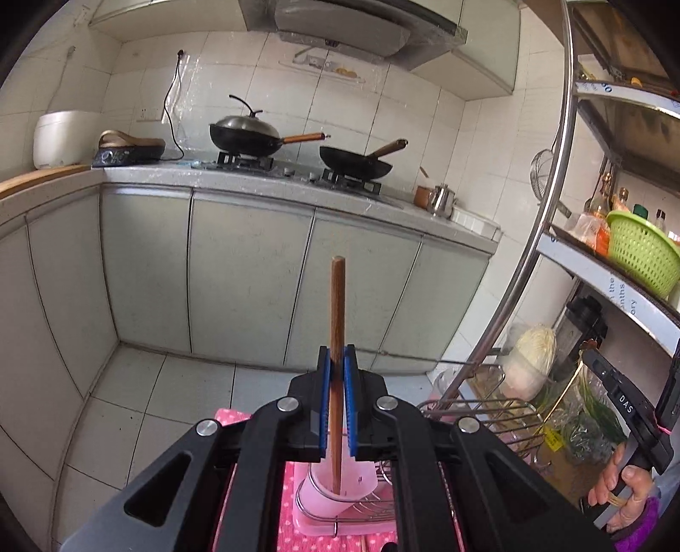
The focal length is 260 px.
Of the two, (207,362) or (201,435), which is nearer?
(201,435)

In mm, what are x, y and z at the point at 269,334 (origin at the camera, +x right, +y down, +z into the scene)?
(-265, 180, 977)

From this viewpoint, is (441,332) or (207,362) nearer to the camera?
(207,362)

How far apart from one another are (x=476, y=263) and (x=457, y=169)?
2.048 ft

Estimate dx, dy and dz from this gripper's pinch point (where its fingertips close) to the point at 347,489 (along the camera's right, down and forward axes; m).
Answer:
(0.008, 0.137, 0.045)

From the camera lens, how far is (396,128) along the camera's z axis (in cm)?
119.1

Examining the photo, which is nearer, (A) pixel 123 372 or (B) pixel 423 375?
(A) pixel 123 372

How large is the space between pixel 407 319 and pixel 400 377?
387mm

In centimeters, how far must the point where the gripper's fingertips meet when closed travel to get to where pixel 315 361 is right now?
101.0

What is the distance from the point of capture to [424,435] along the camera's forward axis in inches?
2.51

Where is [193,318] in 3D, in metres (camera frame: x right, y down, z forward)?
(-0.543, 0.115, 0.877)

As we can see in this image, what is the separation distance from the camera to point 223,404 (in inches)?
33.73

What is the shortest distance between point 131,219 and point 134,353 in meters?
0.602

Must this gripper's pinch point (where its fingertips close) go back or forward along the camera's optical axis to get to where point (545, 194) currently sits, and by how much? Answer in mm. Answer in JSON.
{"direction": "forward", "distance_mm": 264}

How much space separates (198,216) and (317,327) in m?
0.590

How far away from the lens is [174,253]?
2.449 ft

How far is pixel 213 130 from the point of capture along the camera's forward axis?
782 millimetres

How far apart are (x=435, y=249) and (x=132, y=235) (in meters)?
1.098

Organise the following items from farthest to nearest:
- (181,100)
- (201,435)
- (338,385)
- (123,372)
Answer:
1. (181,100)
2. (123,372)
3. (338,385)
4. (201,435)

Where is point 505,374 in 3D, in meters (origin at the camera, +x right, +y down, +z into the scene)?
(0.359, 0.185, 0.456)

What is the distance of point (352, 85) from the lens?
3.419 ft

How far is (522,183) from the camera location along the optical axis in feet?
2.721

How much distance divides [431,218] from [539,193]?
1.559ft

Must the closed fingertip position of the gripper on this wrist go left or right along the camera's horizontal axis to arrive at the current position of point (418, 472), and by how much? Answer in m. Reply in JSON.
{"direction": "right", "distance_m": 0.020}

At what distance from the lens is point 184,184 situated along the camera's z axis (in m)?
0.647

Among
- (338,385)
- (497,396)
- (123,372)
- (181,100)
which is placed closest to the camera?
(338,385)

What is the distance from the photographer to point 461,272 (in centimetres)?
100.6
